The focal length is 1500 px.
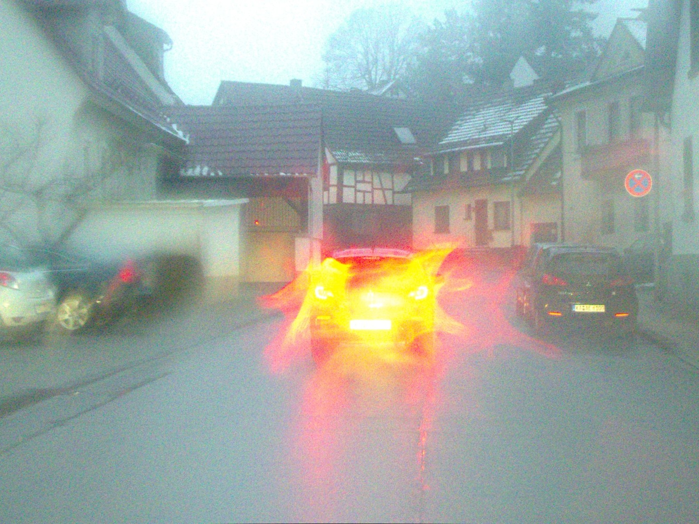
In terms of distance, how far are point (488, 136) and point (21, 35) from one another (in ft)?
140

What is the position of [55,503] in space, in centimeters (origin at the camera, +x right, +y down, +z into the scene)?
(-174, 142, 884)

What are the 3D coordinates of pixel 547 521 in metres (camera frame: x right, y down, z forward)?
(1.11, 1.45, 8.40)

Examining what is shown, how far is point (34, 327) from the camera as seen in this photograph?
68.5 feet

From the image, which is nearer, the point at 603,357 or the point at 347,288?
the point at 347,288

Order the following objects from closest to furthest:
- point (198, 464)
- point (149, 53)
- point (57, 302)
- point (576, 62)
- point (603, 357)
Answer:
point (198, 464)
point (57, 302)
point (603, 357)
point (576, 62)
point (149, 53)

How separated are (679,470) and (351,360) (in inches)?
336

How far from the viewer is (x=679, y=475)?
1023 centimetres

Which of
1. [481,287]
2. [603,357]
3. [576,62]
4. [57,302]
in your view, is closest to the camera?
[481,287]

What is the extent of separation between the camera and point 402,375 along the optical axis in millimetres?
18656

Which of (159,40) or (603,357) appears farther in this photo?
(159,40)

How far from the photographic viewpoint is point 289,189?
50.3 meters

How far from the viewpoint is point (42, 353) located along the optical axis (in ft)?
65.6

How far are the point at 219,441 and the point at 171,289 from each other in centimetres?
1739

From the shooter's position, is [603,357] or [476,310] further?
[603,357]

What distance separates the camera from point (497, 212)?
7382 cm

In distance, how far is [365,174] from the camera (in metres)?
79.9

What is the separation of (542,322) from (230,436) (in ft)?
44.6

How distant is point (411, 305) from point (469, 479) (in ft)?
29.4

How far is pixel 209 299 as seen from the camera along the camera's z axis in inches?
1273

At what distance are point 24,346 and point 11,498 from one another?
12.2 metres

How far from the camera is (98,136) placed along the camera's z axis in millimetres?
35190

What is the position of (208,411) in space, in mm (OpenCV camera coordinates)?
(-1248, 1314, 13206)
